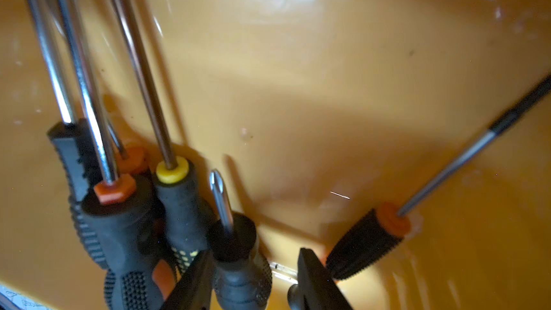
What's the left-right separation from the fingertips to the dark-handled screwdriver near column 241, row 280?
The side-to-side move that centers the gripper on the dark-handled screwdriver near column 241, row 280 is 7 mm left.
